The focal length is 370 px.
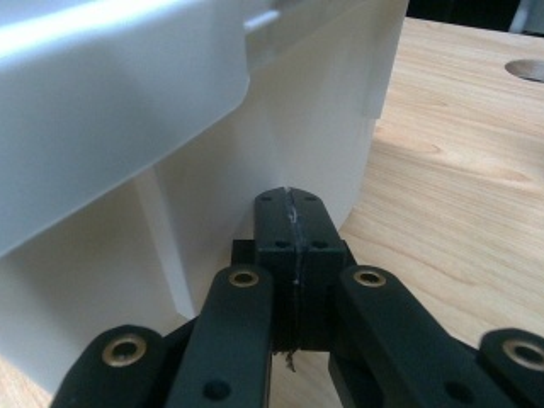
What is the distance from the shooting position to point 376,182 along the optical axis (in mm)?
225

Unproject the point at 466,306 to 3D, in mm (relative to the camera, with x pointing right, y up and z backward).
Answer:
(83, -44, -163)

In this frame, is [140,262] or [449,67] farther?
[449,67]

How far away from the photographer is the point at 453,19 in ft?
4.615

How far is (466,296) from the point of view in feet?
0.548

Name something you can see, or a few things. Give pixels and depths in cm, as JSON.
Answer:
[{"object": "box wall", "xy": [296, 111], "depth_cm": 9.6}]

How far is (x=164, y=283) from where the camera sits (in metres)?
0.084

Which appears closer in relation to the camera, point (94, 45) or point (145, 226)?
point (94, 45)

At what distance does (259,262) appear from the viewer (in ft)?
0.257

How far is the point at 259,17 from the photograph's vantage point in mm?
71

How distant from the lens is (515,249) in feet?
0.612

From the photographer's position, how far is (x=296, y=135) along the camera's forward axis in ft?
0.335

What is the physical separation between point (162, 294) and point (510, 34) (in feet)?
1.501

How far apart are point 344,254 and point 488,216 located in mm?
160

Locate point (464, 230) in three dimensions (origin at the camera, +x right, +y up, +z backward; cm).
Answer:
(9.9, -1.4, -19.6)

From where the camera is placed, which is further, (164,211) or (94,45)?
(164,211)

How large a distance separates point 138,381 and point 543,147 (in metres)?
0.284

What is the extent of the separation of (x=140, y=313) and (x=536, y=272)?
0.178 m
